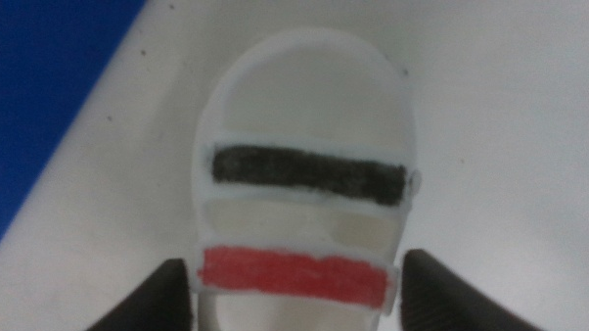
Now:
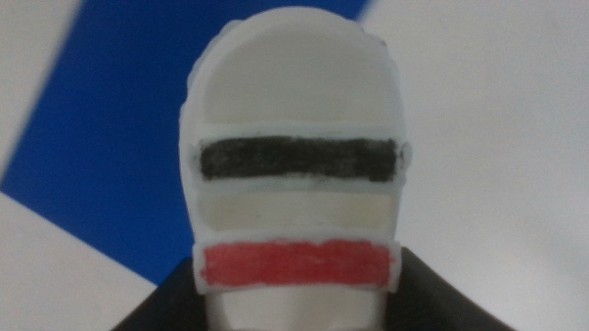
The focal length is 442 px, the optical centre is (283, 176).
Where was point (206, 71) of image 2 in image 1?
moved
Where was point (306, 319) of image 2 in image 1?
moved
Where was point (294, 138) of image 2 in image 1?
moved
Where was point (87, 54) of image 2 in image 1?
out of view
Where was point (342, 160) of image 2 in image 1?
moved
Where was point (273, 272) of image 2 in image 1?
moved
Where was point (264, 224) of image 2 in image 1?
moved
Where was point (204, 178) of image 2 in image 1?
moved
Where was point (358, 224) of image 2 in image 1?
moved
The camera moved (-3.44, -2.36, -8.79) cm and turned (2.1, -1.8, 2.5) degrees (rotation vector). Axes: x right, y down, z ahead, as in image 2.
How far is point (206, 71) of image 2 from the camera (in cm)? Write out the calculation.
Match in image 1: it moved, so can't triangulate
Depth ≈ 10.0 cm
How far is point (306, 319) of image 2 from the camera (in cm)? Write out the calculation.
Match in image 1: it moved, so can't triangulate
Depth ≈ 9.6 cm
